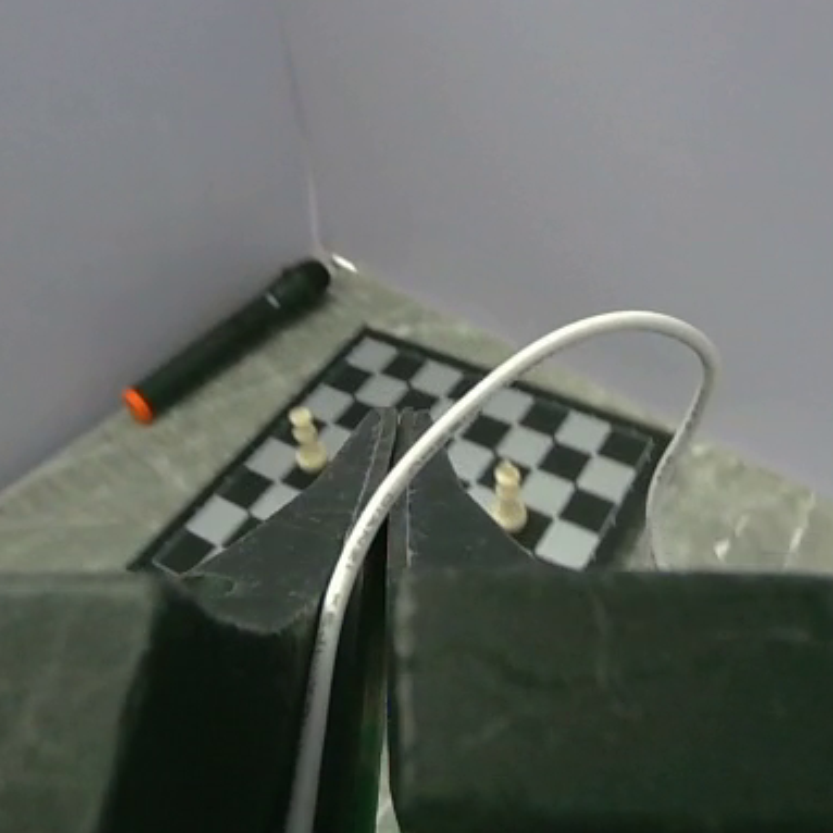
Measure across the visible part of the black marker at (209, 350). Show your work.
Physical size: about 24.2 cm
Opposite edges: (128, 409), (326, 268)
Size in pixels = sqrt((326 - 128)^2 + (409 - 268)^2) = 243 px
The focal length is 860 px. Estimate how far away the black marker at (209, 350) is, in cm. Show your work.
Depth = focal length * physical size / size in pixels = 860 * 24.2 / 243 = 85.6 cm
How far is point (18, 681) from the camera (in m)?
0.031
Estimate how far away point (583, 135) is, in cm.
64.3
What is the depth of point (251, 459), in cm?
71.6
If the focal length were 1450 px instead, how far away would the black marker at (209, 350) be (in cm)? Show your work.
Depth = focal length * physical size / size in pixels = 1450 * 24.2 / 243 = 144.4 cm
